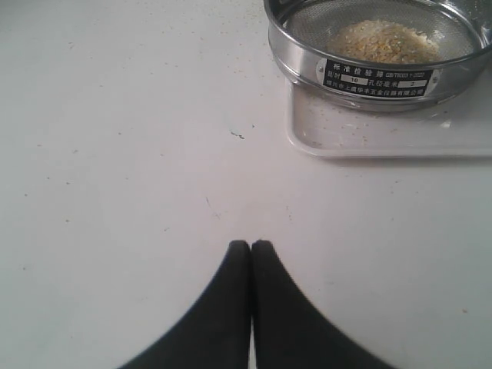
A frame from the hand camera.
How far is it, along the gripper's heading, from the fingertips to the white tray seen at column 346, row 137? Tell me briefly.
The white tray seen at column 346, row 137 is 19.1 cm ahead.
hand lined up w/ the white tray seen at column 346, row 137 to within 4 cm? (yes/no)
No
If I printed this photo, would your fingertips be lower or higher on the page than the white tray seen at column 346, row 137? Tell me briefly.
In the photo, the fingertips appear lower than the white tray seen at column 346, row 137.
